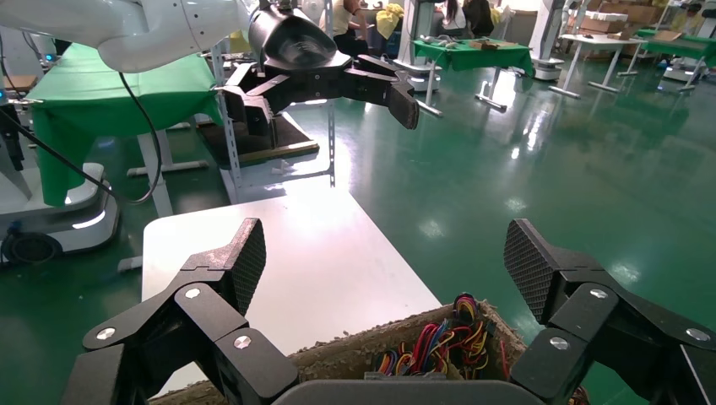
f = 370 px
> is the point at (525, 125) nearer to camera compared to the point at (24, 229)
(Y/N)
N
> is the point at (464, 353) nearer to camera compared to the point at (428, 275)
(Y/N)
Y
> is the point at (676, 201) nearer to camera compared to the point at (346, 201)
(Y/N)
N
> I'd like to know the distance between the point at (24, 229) and the point at (269, 180). Round it.
around 1.2 meters
> From this vantage point, how far off is the point at (269, 180)? Round it.
around 2.0 meters
> what is distance between the point at (525, 125) and the point at (428, 275)
Round it.
around 2.5 meters
> In the actual world, the point at (676, 201) is how far from the point at (464, 353)? Round it.
around 3.1 meters
